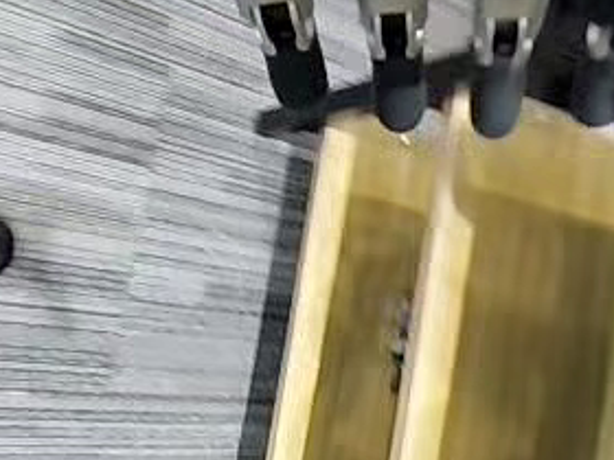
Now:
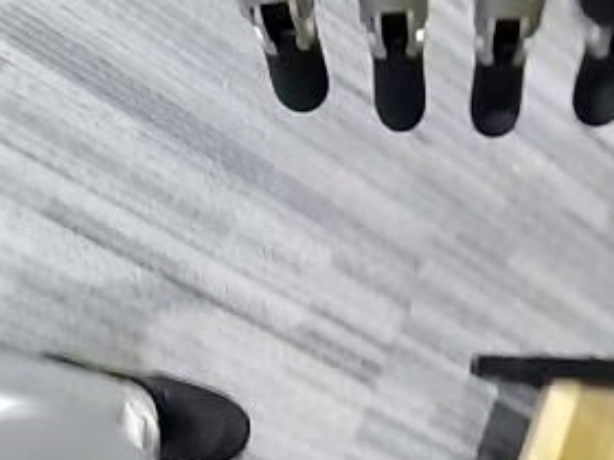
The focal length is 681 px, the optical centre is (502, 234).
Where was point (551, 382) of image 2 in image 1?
[327, 120]
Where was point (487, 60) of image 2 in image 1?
moved
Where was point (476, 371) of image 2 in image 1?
[262, 129]
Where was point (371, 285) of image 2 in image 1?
[111, 60]
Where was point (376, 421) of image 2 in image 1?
[163, 200]
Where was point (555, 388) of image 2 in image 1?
[332, 126]
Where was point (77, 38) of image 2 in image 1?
out of view
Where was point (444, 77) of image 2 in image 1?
out of view
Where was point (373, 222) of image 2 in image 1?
out of view
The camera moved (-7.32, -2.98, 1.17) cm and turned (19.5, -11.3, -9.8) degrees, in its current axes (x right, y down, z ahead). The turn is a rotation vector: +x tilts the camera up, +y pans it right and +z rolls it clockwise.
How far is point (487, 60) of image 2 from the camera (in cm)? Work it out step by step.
Same point in image 1: it moved, so can't triangulate
Depth ~ 16.2 cm
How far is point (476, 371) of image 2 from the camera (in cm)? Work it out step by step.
Same point in image 1: (262, 129)
Lens distortion: small
Corrected for the turn = (262, 129) rotated by (-19.5, 11.3, 9.8) degrees = (406, 336)
Disparity in x = 406 - 476 = -70 px
Pixels from centre = 406 - 502 = -96 px
Depth = (focal length * move right - pixels from centre * move ahead) / disparity = (681 * (-7.32) - (-96) * 1.17) / (-70) = (-4984.92 - (-112.32)) / (-70) = -4872.6 / (-70) = 69.6 cm
